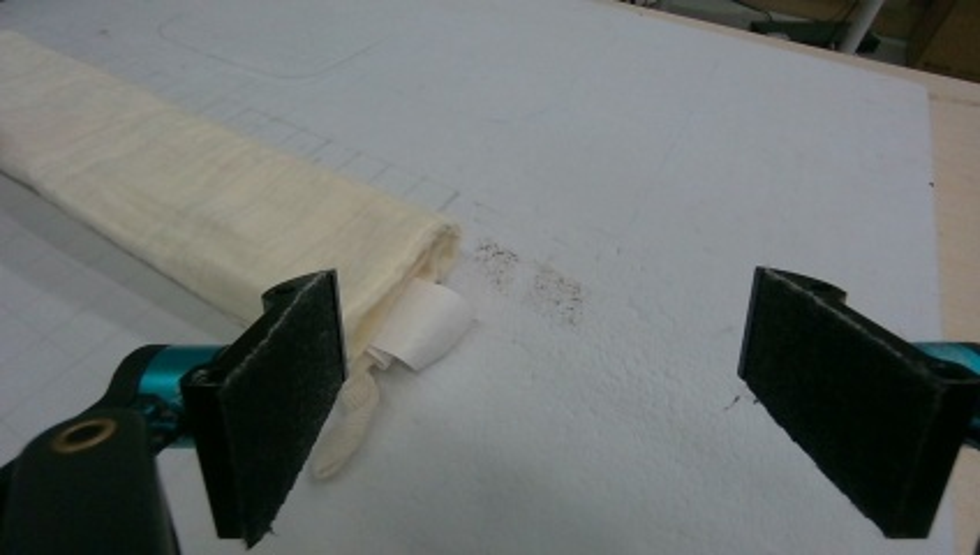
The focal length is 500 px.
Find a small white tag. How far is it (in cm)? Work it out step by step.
Position in the image: (421, 327)
Edges: (398, 362), (452, 290)
Size in pixels = √((452 - 398)² + (362 - 290)²) = 90 px
Physical size ≈ 3.1 cm
Distance from the camera = focal length · physical size / size in pixels = 500 · 3.1 / 90 = 17.2 cm
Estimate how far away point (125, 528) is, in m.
0.04
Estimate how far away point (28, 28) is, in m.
0.33
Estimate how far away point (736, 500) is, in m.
0.14
